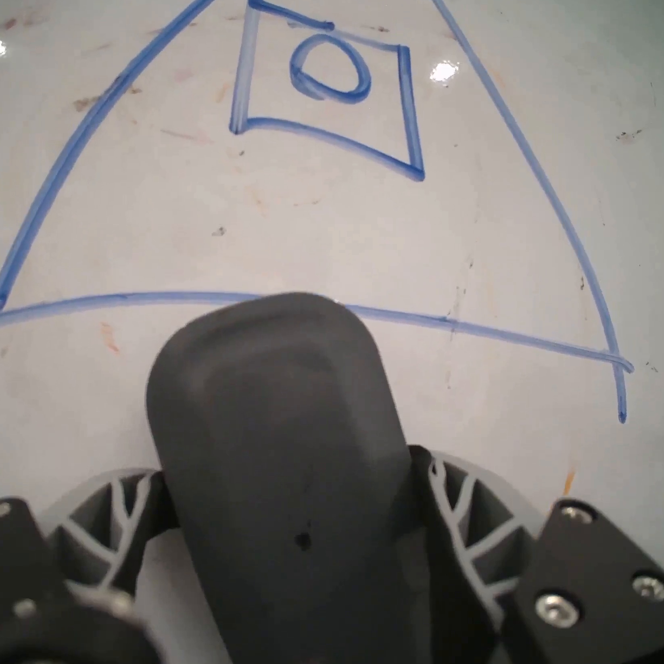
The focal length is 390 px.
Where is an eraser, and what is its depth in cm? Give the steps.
Pixel: (275, 442)
Endpoints: (190, 557), (415, 474)
Size in pixels = √((415 - 190)² + (557 - 474)²) = 240 px
Real size ≈ 5.9 cm
Distance = focal length × real size / size in pixels = 390 × 5.9 / 240 = 9.6 cm
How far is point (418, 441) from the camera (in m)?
0.121
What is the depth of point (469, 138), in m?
0.127
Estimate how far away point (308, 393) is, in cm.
9.3
